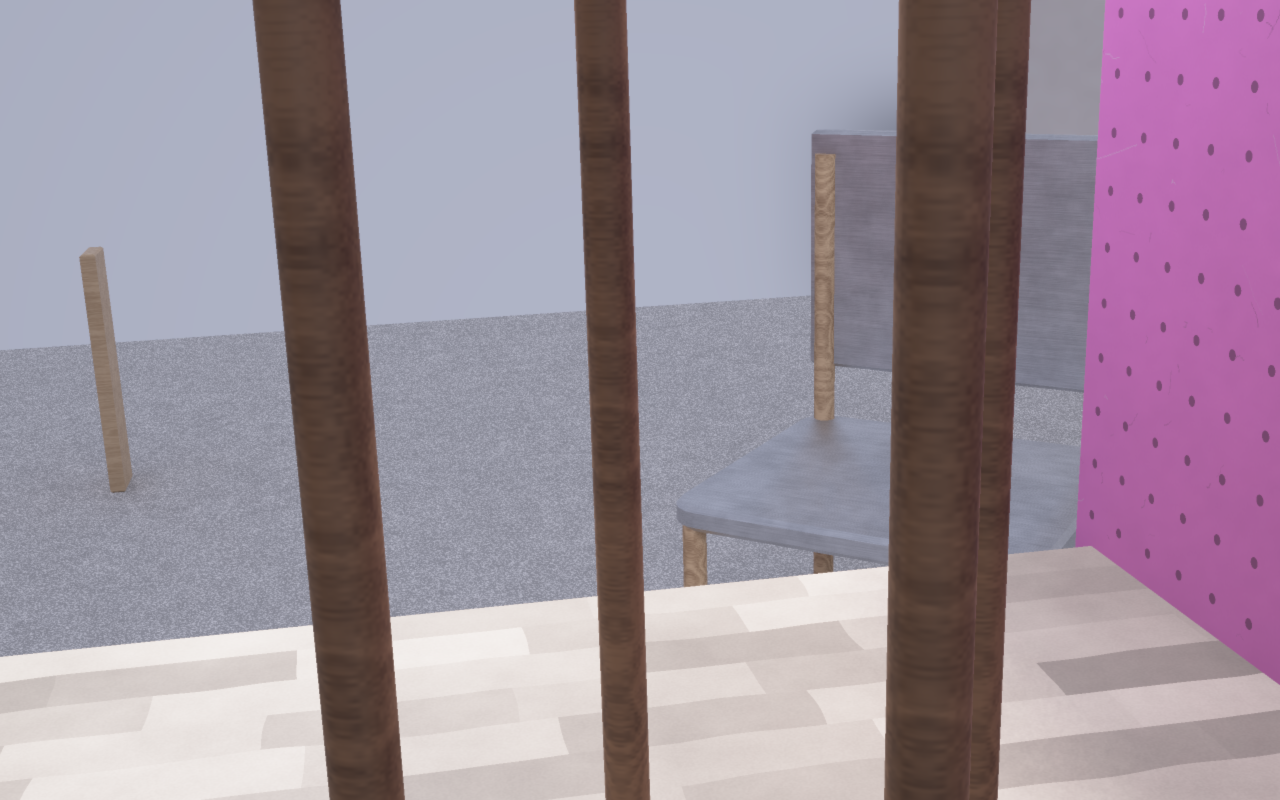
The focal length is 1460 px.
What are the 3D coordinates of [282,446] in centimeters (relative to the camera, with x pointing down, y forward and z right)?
(11.2, 352.0, -86.2)

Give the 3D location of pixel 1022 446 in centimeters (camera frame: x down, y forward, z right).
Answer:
(5.9, 185.9, 48.7)

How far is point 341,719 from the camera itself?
0.176 m

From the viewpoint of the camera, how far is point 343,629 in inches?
6.80

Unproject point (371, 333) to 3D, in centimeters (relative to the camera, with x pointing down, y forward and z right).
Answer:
(-21.3, 468.2, -86.1)

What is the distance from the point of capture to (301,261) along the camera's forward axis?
6.33 inches

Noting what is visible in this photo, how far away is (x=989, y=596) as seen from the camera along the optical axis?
263 millimetres

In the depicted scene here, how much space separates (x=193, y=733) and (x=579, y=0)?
0.261 meters

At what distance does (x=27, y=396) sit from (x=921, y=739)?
425.4 cm

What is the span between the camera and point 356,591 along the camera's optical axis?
0.563ft

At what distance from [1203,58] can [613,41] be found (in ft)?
0.850

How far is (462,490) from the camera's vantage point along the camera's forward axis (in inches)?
124.75

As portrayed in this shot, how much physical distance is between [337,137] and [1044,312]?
1744 mm

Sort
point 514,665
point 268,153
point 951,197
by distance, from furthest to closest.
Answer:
point 514,665 > point 268,153 > point 951,197

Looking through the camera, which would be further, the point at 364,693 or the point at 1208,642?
the point at 1208,642

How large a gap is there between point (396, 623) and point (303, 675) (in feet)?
0.144

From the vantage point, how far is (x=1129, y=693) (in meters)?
0.426

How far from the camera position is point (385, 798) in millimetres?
180

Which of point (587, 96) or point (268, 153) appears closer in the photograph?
point (268, 153)

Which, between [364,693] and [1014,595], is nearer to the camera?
[364,693]

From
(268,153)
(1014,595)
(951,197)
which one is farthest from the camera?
(1014,595)

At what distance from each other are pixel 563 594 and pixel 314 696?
7.155 feet

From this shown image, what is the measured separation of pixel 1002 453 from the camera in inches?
10.09
